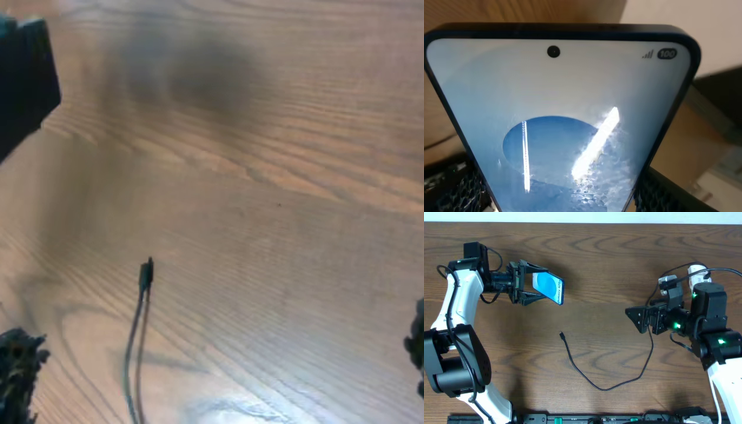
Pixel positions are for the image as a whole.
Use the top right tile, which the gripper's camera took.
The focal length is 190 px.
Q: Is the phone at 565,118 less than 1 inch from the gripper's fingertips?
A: no
